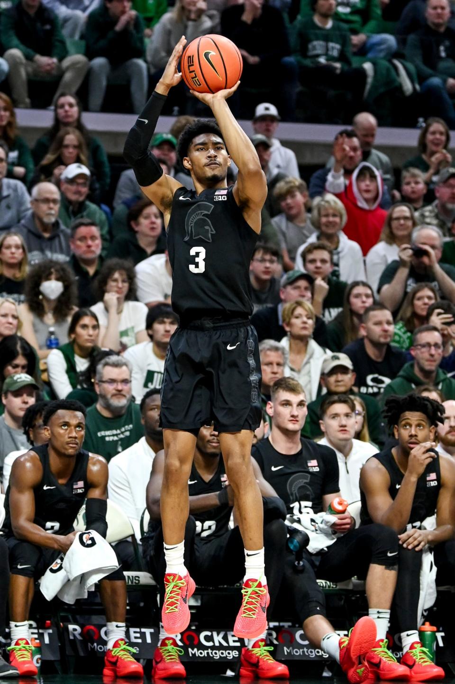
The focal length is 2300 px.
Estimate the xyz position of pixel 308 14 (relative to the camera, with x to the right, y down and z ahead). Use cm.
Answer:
(94, -380, 2666)

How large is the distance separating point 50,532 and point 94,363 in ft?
11.8

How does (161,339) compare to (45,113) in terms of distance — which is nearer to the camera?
(161,339)

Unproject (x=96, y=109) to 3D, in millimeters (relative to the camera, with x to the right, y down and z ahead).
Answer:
(-1497, -2658, 26234)

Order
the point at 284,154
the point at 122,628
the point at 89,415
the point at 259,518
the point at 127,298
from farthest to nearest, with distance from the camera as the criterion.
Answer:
the point at 284,154 > the point at 127,298 > the point at 89,415 > the point at 122,628 > the point at 259,518

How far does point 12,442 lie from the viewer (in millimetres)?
15273

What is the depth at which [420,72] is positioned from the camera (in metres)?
28.0

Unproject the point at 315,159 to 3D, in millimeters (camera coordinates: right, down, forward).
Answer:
(1066, -2208, 27859)

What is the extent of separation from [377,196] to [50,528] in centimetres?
1057

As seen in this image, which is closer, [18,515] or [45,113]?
[18,515]

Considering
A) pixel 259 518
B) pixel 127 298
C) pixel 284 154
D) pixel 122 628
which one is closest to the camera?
pixel 259 518

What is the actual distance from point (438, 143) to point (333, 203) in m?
3.87

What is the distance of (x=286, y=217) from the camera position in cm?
2295

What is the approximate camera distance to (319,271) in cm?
2041

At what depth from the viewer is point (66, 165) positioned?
22.5m

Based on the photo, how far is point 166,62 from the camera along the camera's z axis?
2548 cm

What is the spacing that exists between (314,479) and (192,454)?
3.98 metres

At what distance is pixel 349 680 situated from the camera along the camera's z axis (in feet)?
40.5

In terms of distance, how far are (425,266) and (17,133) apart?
4.76 metres

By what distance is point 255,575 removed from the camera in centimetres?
1072

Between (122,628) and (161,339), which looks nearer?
(122,628)

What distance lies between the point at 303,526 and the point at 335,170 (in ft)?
34.6

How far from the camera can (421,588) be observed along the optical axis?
1337 cm
